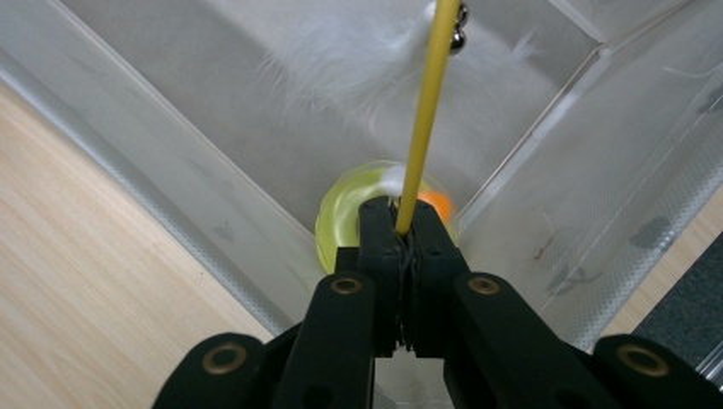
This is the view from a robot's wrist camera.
(1) I'd like the distance from the camera to the spot at (485, 29). Report lengths in inches. No need to be exact. Write numbers in words.
Solution: Twelve inches
(2) What is the depth value of the spot at (69, 295), in inches? No need to be exact. Write numbers in words.
Solution: Twelve inches
(3) What is the depth value of the spot at (601, 297), in inches? No need to be exact. Write numbers in words.
Solution: Four inches
(4) Would you say the spot at (445, 321) is behind the spot at (713, 258), depth-wise, from the camera's view? Return a boolean.
Solution: False
(5) Next, the distance between the spot at (445, 321) and the spot at (69, 295). Report lengths in inches. No need to be exact. Write numbers in words.
Solution: Fourteen inches
